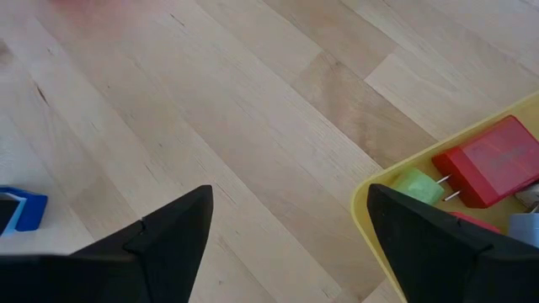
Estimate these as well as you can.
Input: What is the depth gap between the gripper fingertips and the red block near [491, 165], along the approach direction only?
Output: 7.6 cm more.
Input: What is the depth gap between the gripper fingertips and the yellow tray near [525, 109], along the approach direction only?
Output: 11.9 cm more.
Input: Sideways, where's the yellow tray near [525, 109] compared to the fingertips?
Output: Roughly 19.3 cm right.
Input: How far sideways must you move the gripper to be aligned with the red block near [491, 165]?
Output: Close to 14.2 cm right.
